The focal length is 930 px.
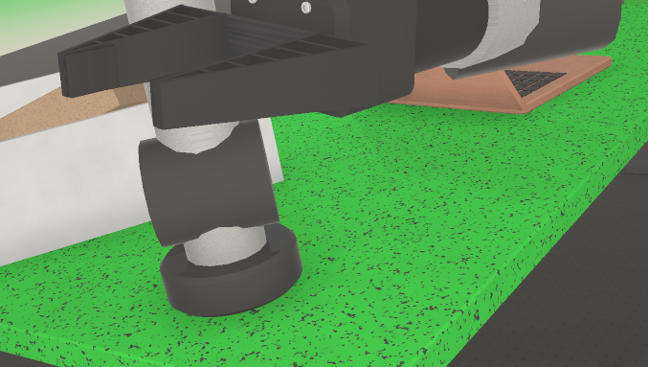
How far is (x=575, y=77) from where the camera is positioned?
112.6cm

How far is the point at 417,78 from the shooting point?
1119 millimetres

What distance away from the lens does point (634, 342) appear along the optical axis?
166.1 cm

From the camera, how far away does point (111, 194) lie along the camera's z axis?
94.5cm

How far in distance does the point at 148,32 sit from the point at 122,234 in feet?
1.869

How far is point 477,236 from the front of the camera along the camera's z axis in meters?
0.782

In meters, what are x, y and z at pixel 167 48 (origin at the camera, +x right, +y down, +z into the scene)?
(-0.069, -0.059, 0.411)

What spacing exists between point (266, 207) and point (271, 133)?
0.277 m

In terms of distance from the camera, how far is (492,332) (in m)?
1.785

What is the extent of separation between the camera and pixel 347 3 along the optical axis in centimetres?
39.2

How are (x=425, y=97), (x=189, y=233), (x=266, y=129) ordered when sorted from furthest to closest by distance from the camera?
(x=425, y=97)
(x=266, y=129)
(x=189, y=233)

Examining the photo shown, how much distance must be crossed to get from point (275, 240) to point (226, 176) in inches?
3.31

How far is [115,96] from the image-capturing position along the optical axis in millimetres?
973

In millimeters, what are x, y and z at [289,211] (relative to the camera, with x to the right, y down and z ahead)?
(-34, 27, 918)

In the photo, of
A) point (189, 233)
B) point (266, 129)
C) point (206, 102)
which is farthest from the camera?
point (266, 129)

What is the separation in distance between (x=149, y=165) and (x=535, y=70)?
2.087ft

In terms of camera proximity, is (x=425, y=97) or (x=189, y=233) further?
(x=425, y=97)

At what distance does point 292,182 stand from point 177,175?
0.298m

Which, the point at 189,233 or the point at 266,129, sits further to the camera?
the point at 266,129

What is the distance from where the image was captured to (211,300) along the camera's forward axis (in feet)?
2.375

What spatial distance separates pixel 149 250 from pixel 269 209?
21.5 cm

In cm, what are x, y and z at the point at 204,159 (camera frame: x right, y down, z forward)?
(-9.1, -1.8, 71.1)
